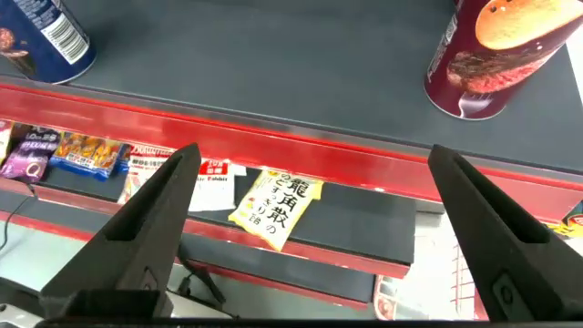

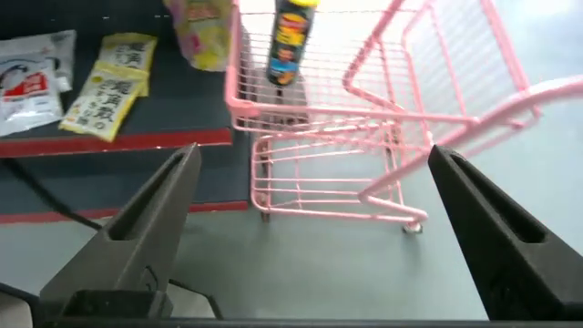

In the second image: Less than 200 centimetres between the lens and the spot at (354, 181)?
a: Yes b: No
a
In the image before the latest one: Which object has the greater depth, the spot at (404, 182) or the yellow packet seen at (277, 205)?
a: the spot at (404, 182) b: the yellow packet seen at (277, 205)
b
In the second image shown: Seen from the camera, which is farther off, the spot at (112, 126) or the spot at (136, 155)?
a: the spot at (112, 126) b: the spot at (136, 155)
b
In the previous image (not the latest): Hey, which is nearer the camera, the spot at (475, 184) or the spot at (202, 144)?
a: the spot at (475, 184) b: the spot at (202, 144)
a
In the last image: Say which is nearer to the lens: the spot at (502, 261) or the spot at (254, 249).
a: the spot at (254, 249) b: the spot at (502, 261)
b
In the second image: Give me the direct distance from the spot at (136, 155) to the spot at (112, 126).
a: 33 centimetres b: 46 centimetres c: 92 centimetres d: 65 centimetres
b
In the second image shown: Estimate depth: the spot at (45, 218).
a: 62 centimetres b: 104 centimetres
b
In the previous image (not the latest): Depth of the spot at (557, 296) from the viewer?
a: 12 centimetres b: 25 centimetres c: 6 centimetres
c
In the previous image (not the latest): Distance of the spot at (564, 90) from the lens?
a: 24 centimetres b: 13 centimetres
a
